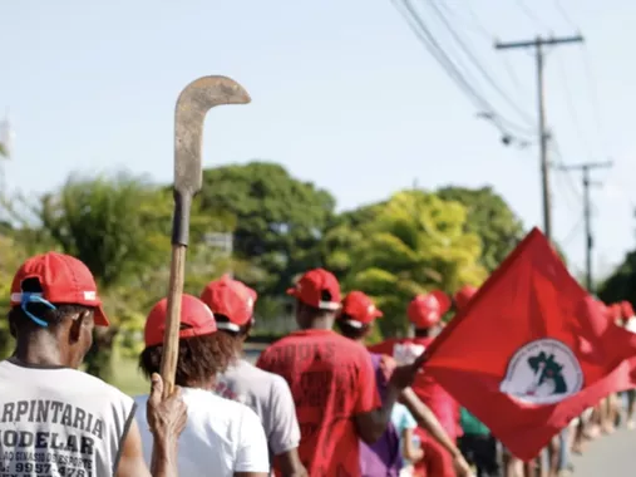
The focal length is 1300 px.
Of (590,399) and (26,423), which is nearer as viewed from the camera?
(26,423)

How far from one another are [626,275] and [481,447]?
7078 cm

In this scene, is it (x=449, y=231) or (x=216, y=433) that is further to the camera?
(x=449, y=231)

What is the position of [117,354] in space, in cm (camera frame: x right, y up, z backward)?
(-438, -253, -2843)

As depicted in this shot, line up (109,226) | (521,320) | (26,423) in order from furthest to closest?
(109,226) > (521,320) > (26,423)

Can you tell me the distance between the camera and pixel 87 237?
860 inches

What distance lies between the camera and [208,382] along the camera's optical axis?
4.27 meters

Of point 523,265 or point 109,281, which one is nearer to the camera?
point 523,265

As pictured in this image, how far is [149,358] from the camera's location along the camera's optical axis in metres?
4.29

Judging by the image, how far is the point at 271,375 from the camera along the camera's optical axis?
17.0 ft

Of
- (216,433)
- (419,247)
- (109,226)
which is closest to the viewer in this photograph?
(216,433)

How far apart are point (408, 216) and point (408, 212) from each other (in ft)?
0.65

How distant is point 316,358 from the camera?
5832 millimetres

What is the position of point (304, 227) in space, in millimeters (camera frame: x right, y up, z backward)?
(-780, 603, -73746)

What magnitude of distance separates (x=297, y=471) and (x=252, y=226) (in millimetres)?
67328

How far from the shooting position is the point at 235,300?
5086 millimetres

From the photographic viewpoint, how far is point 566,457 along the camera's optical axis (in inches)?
516

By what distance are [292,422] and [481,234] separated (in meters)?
63.3

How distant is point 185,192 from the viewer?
3.66 meters

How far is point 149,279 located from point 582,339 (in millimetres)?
15636

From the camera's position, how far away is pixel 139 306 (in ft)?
74.5

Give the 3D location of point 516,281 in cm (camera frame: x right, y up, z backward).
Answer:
(117, -26, -771)

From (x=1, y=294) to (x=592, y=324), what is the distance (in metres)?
18.3
